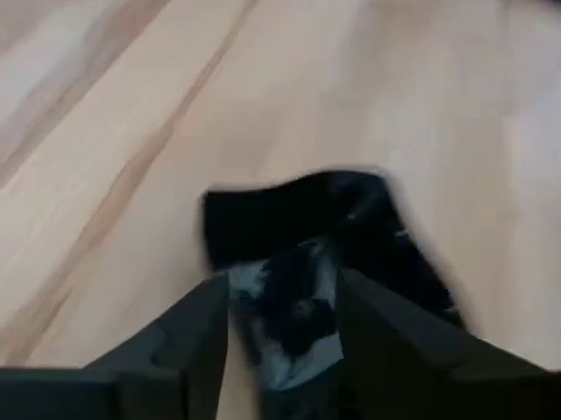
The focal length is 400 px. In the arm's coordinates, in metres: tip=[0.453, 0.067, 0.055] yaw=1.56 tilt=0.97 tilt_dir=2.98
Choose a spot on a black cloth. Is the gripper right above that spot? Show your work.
Black cloth: pixel (319, 295)
Where the gripper would land: (248, 329)
Gap right in the picture ≈ 0.024 m
Gap up in the picture ≈ 0.011 m
Picture right, in the arm's axes = (cos(yaw), sin(yaw)) = (cos(1.56), sin(1.56)) = (0.011, 1.000)
Picture up, in the arm's axes = (-sin(yaw), cos(yaw)) = (-1.000, 0.011)
Move = gap right · picture right + gap up · picture up = 0.024 · (0.011, 1.000) + 0.011 · (-1.000, 0.011) = (-0.011, 0.024) m
New position = tip + move = (0.453, 0.067) + (-0.011, 0.024) = (0.442, 0.091) m
Length of the move = √((-0.011)² + 0.024²) = 0.026 m
Lined up (within 0.02 m)? 0.026 ≥ 0.02, so no
